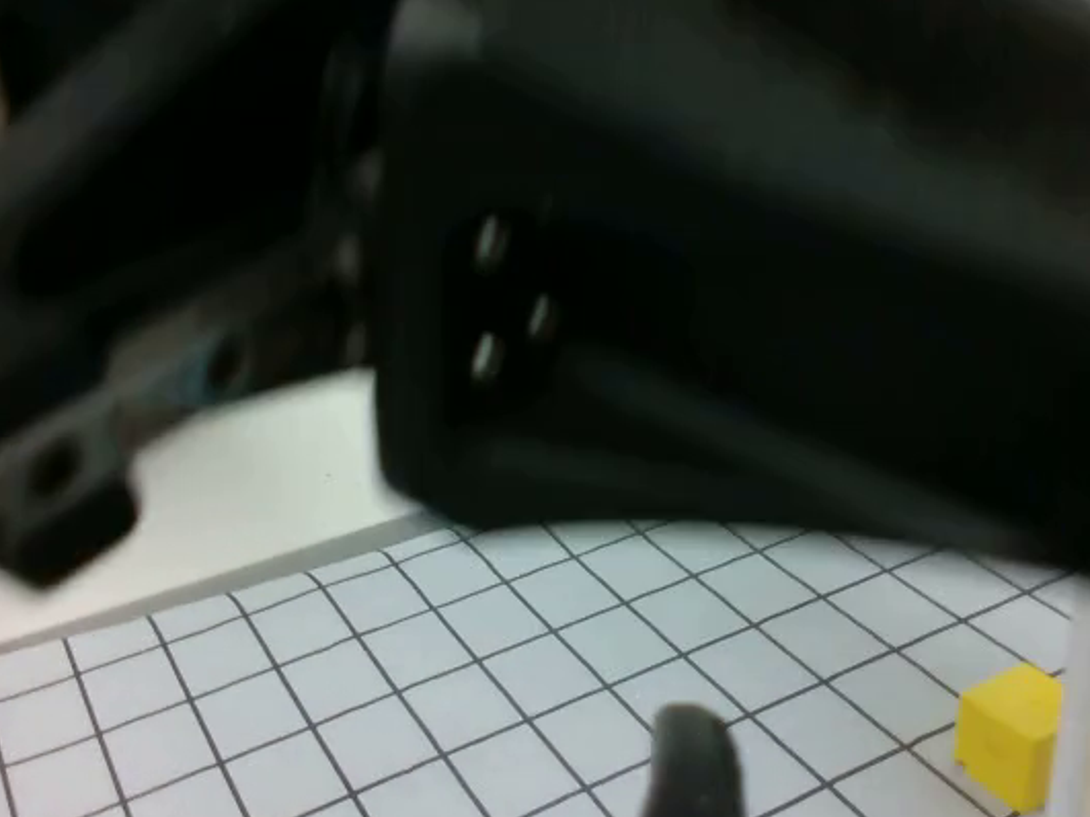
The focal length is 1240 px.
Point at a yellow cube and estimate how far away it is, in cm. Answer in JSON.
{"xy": [1008, 719], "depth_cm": 44.8}
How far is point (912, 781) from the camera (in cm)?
47.6
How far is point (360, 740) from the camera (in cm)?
51.5
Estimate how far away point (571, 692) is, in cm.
53.2
